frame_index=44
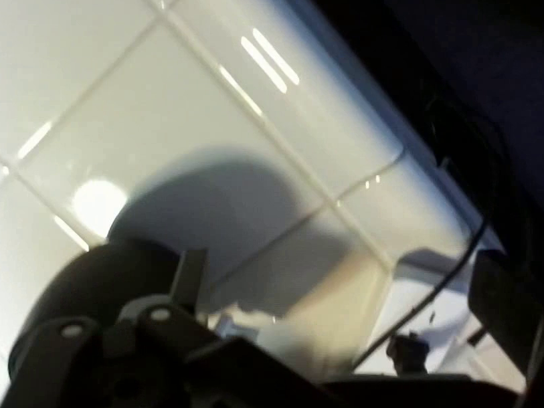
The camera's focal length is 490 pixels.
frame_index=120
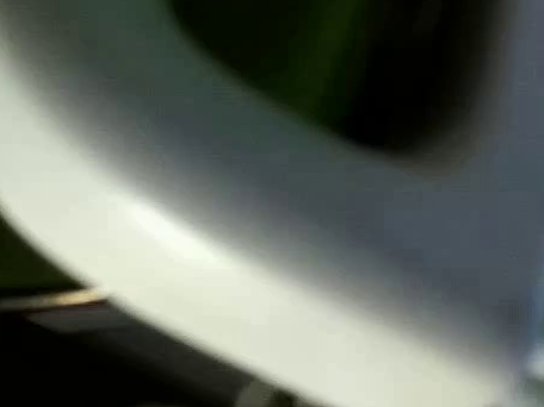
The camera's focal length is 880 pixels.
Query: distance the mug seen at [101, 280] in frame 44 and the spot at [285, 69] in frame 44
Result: ~15.9 centimeters
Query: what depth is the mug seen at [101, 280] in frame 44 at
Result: ~27.3 centimeters
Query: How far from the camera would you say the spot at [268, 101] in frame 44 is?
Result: ~29.2 centimeters
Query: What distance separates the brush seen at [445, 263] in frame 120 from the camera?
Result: ~5.6 centimeters
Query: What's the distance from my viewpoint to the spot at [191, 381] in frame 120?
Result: ~35.5 centimeters
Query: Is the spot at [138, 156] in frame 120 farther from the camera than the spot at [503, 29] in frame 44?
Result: no
